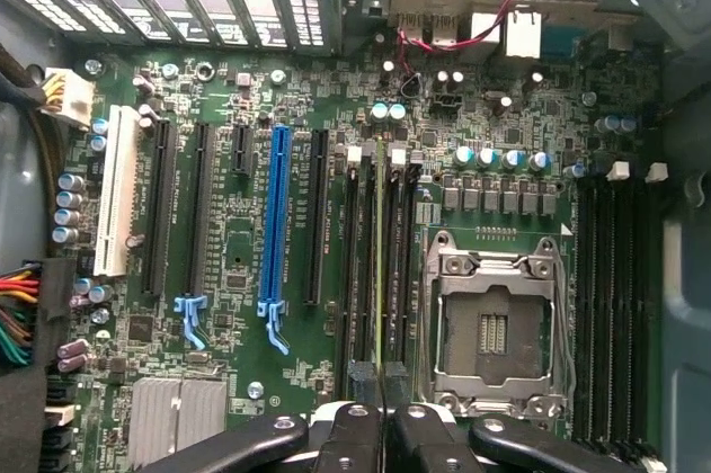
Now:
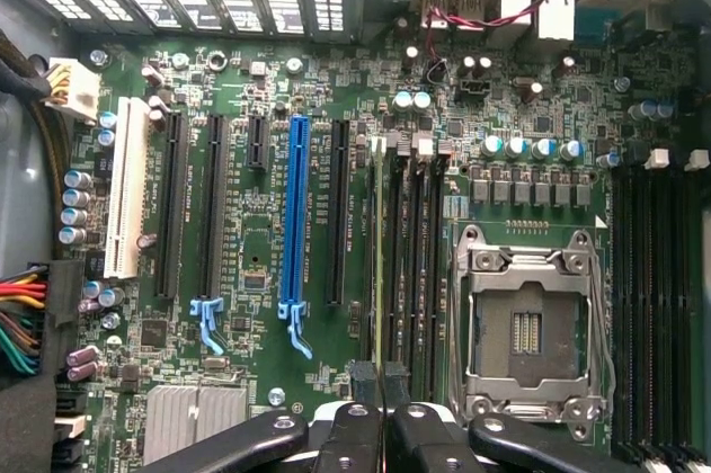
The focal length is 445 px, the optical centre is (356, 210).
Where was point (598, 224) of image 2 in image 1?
[564, 232]
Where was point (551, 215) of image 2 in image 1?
[519, 223]
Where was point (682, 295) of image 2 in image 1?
[641, 300]
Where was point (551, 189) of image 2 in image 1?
[519, 198]
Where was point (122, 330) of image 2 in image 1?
[110, 325]
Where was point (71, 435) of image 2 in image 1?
[61, 423]
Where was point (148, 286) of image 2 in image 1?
[135, 284]
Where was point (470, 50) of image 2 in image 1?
[445, 64]
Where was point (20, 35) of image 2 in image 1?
[18, 46]
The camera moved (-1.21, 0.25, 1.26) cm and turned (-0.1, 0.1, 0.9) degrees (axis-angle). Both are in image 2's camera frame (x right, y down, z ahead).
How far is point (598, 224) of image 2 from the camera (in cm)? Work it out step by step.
Same point in image 1: (564, 232)
Lens distortion: small
Without the rotation = (564, 232) rotated by (0.1, -0.1, -0.9) degrees = (563, 228)
Disparity in x = 563 - 598 = -35 px
Pixels from centre = 563 - 356 = 207 px
Depth = (focal length × move right - pixels from centre × move ahead) / disparity = (445 × (-1.21) - 207 × 1.26) / (-35) = (-538.45 - 260.82) / (-35) = -799.27 / (-35) = 22.8 cm
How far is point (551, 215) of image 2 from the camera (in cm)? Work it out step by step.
Same point in image 1: (519, 223)
Lens distortion: small
Without the rotation = (519, 223) rotated by (0.1, -0.1, -0.9) degrees = (518, 220)
Disparity in x = 518 - 551 = -33 px
Pixels from centre = 518 - 356 = 162 px
Depth = (focal length × move right - pixels from centre × move ahead) / disparity = (445 × (-1.21) - 162 × 1.26) / (-33) = (-538.45 - 204.12) / (-33) = -742.57 / (-33) = 22.5 cm
